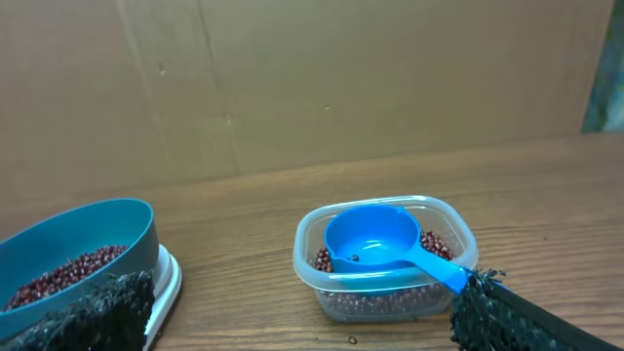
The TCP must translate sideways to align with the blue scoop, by 67 mm right.
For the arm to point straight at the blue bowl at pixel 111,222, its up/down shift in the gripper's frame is 137 mm down.
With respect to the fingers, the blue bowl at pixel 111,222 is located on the left.
